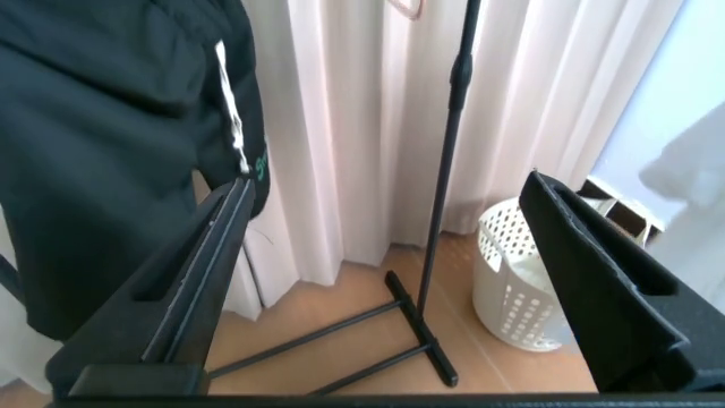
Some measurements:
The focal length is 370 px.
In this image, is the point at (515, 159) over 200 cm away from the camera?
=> no
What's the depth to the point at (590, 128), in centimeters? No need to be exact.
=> 131 cm
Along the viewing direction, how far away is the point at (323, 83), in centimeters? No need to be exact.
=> 82 cm
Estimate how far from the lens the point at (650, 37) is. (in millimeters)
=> 1124 mm
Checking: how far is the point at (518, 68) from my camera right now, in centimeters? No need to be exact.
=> 98 cm
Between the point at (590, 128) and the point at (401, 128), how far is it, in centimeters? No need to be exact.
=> 76 cm
